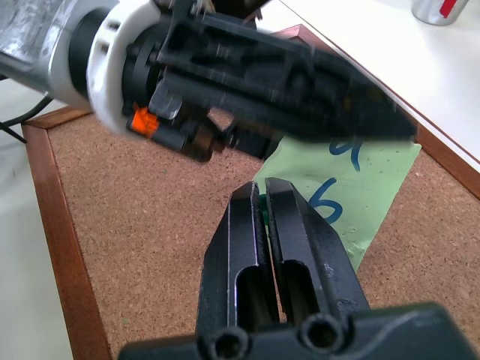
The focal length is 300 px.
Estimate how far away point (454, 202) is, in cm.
21.6
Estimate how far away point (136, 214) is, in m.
0.207
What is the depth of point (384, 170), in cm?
11.3
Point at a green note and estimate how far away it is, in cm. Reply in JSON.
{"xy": [361, 176], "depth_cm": 11.4}
